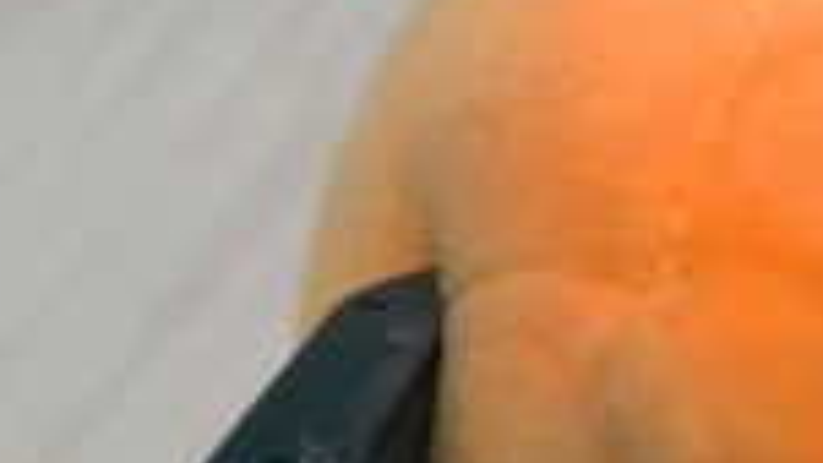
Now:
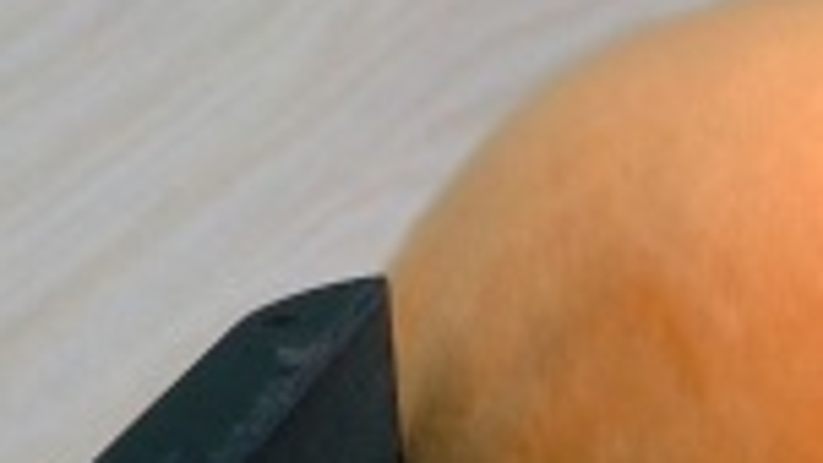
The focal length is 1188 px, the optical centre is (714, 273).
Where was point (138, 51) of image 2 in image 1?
[125, 165]
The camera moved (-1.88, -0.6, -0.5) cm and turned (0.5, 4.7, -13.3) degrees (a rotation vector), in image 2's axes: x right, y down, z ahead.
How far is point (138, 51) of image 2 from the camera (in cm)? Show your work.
In image 1: (125, 165)
Lens distortion: small
Without the rotation = (125, 165) rotated by (-0.5, -4.7, 13.3) degrees = (42, 21)
Shift in x = 42 − 138 = -96 px
Pixels from centre = 42 − 714 = -672 px
Depth = (focal length × move right − pixels from centre × move ahead) ÷ shift = (1188 × (-1.88) − (-672) × (-0.5)) ÷ (-96) = (-2233.44 − 336) ÷ (-96) = -2569.44 ÷ (-96) = 26.8 cm
